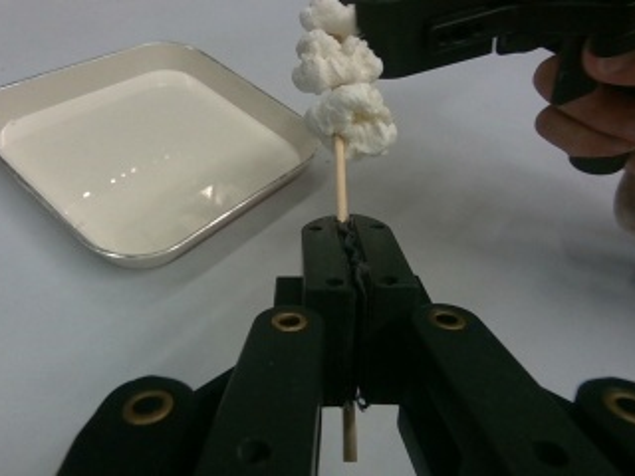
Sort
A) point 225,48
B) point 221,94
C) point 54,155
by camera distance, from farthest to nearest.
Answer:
point 225,48, point 221,94, point 54,155

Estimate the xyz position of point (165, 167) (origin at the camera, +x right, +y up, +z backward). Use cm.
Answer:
(-8.8, 4.1, -24.6)

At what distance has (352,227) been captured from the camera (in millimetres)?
104

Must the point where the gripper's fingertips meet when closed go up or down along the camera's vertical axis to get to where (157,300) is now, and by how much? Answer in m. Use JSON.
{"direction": "down", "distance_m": 0.021}

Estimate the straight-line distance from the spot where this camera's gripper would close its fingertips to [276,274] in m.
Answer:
0.108

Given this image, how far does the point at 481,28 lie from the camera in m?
0.130

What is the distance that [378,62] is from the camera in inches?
4.36

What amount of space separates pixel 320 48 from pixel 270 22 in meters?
0.324

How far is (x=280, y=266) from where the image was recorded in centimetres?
22.1

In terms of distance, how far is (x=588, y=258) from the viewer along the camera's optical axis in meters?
0.276

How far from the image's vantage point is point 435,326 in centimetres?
7.1

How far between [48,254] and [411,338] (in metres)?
0.189

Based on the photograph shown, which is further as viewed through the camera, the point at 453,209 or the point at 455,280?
the point at 453,209

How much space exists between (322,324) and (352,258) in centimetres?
2.2

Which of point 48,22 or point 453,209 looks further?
point 48,22

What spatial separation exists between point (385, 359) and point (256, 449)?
0.037m

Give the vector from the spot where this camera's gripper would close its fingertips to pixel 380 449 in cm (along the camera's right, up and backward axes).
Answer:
(2.0, -7.8, -6.1)

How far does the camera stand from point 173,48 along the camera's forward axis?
298 mm

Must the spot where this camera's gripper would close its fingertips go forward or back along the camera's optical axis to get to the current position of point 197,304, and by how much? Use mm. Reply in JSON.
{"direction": "forward", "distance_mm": 83}

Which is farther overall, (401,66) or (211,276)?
(211,276)

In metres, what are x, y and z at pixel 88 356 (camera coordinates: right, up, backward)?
(-0.094, -0.048, -0.171)

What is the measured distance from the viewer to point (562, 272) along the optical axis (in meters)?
0.263

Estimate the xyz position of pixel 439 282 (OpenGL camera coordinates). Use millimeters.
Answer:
(66, -24, -237)

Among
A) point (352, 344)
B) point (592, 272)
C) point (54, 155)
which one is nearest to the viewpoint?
point (352, 344)

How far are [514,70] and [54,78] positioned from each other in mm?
404

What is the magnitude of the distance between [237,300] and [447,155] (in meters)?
0.195

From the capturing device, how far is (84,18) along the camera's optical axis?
1.082 feet
